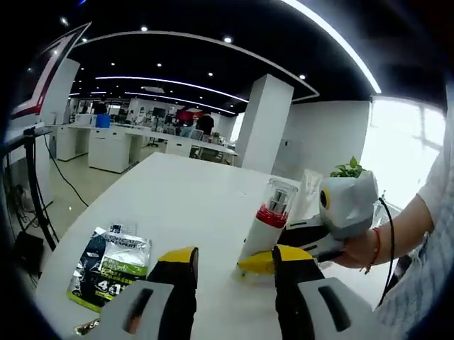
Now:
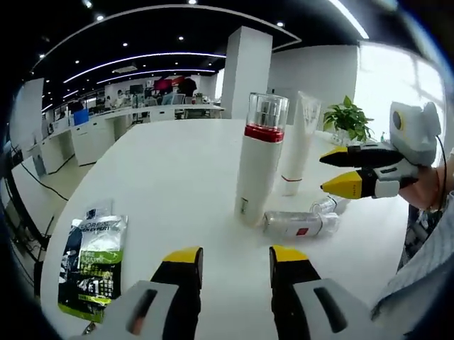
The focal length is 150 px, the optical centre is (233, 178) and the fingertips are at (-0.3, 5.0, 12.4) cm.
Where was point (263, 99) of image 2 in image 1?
[277, 188]
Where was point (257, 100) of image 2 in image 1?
[271, 188]
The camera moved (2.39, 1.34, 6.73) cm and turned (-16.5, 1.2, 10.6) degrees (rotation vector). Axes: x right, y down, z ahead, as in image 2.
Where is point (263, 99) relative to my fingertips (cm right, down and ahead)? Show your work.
Same point in image 1: (277, 188)
Lens distortion: too large to triangulate
Depth by eye ≈ 13.7 cm
Right of the camera ≈ 3.1 cm
Down from the camera ≈ -8.2 cm
Offset = (right, down, depth) - fingertips = (3.1, -8.2, 13.7) - (-0.3, 5.0, 12.4) = (3.4, -13.2, 1.3) cm
Is that point where the fingertips would close? no
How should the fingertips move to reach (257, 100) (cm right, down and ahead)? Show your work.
Same point in image 1: (271, 188)
Lens distortion: too large to triangulate
Depth by eye ≈ 14.0 cm
Right of the camera ≈ 2.5 cm
Down from the camera ≈ -8.1 cm
Offset = (right, down, depth) - fingertips = (2.5, -8.1, 14.0) - (-0.3, 5.0, 12.4) = (2.8, -13.1, 1.6) cm
Is that point where the fingertips would close? no
